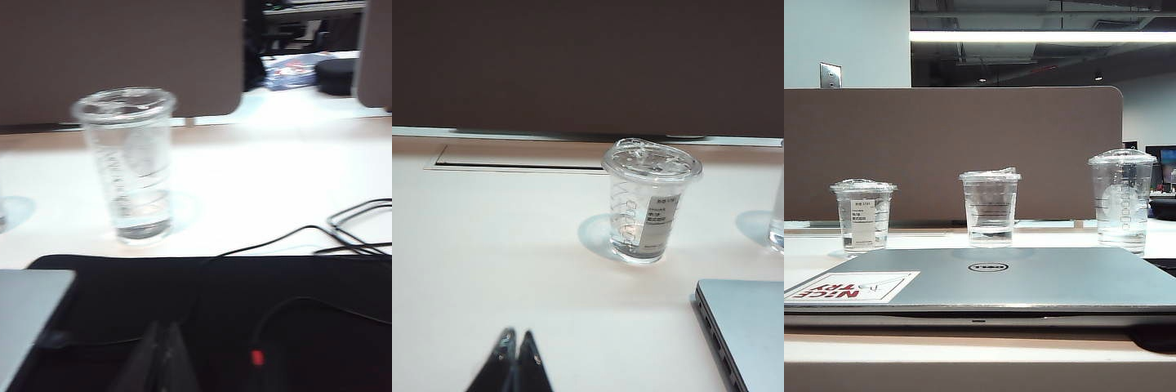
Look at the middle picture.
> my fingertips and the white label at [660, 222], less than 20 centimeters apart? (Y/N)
N
